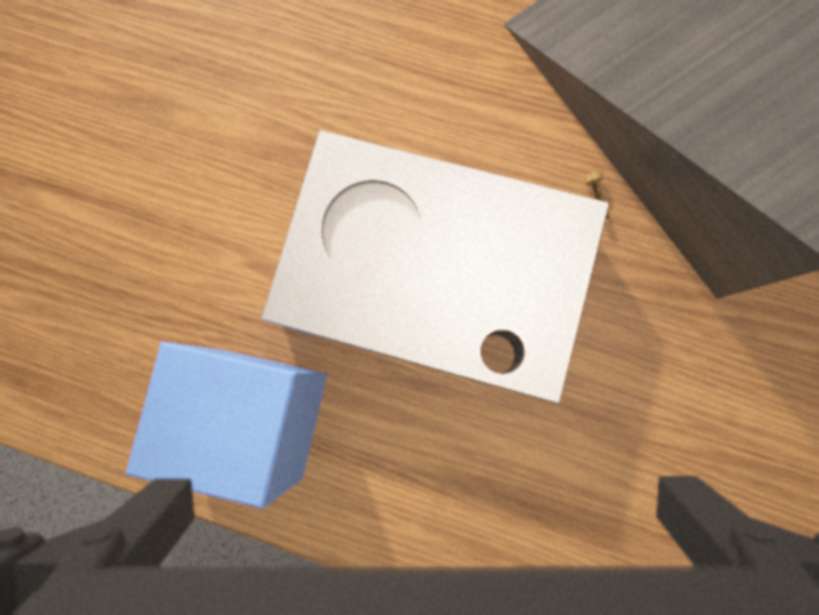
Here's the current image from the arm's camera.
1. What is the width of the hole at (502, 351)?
Approx. 2 centimetres
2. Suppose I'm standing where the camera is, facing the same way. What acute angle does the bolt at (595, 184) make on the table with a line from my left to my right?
Approx. 76°
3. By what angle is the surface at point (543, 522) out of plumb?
Approx. 90°
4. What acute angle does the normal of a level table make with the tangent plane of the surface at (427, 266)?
Approx. 90°
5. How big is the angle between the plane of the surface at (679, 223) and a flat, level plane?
Approx. 90°
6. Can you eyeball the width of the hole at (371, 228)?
Approx. 5 centimetres
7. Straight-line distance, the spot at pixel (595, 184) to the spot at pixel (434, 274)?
Approx. 10 centimetres
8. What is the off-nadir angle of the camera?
Approx. 8°
